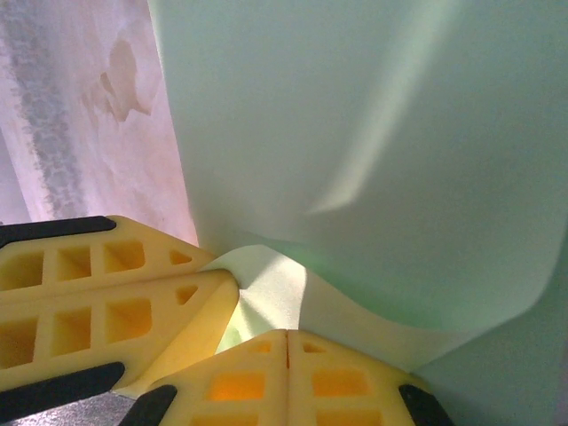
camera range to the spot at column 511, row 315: 5.0 centimetres
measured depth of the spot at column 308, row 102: 6.7 centimetres
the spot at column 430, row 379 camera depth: 6.4 centimetres
